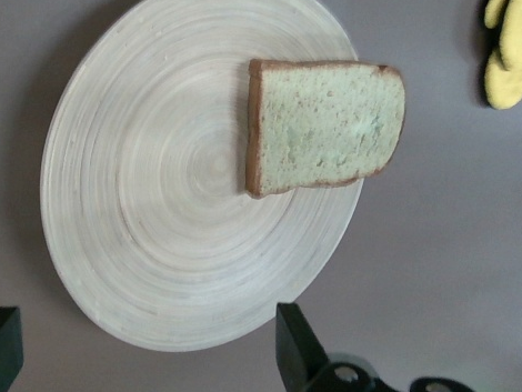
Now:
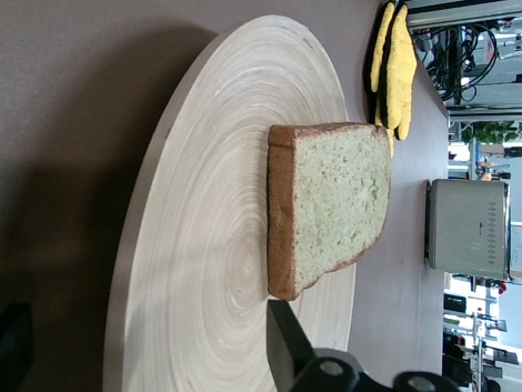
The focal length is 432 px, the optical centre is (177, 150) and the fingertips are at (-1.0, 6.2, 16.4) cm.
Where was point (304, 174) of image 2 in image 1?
[274, 101]
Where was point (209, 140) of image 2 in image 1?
[161, 67]
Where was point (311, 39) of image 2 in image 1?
out of view
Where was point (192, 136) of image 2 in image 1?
[132, 63]
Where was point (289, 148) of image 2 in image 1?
[256, 78]
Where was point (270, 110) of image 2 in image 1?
[247, 46]
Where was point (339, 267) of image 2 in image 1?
[319, 185]
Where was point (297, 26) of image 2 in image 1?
out of view
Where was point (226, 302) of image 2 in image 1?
[189, 184]
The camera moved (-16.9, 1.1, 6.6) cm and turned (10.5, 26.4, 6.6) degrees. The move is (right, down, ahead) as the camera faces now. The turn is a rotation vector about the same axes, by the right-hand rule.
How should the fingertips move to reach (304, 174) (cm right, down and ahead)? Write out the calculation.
Same point in image 1: (274, 101)
Lens distortion: small
Without the rotation = (274, 101) rotated by (-10.5, -26.4, -6.6) degrees = (70, 183)
Disparity in x = 70 - 304 = -234 px
Pixels from centre = 70 - 177 = -107 px
Depth = (focal length * move right - pixels from centre * move ahead) / disparity = (432 * (-16.9) - (-107) * 6.6) / (-234) = (-7300.8 - (-706.2)) / (-234) = -6594.6 / (-234) = 28.2 cm
Right of the camera = (x - centre x) * depth / focal length = (304 - 177) * 28.2 / 432 = 8.3 cm
Down from the camera = (y - centre y) * depth / focal length = (174 - 150) * 28.2 / 432 = 1.6 cm
Offset = (right, down, depth) - fingertips = (8.3, 1.6, 28.2) - (-1.0, 6.2, 16.4) = (9.3, -4.6, 11.8) cm
Would the fingertips close on that exact spot? no
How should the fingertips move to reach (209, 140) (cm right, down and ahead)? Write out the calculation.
Same point in image 1: (161, 67)
Lens distortion: small
Without the rotation = (161, 67) rotated by (-10.5, -26.4, -6.6) degrees = (-62, 158)
Disparity in x = -62 - 209 = -271 px
Pixels from centre = -62 - 177 = -239 px
Depth = (focal length * move right - pixels from centre * move ahead) / disparity = (432 * (-16.9) - (-239) * 6.6) / (-271) = (-7300.8 - (-1577.4)) / (-271) = -5723.4 / (-271) = 21.1 cm
Right of the camera = (x - centre x) * depth / focal length = (209 - 177) * 21.1 / 432 = 1.6 cm
Down from the camera = (y - centre y) * depth / focal length = (140 - 150) * 21.1 / 432 = -0.5 cm
Offset = (right, down, depth) - fingertips = (1.6, -0.5, 21.1) - (-1.0, 6.2, 16.4) = (2.6, -6.7, 4.7) cm
Would the fingertips close on that exact spot? no
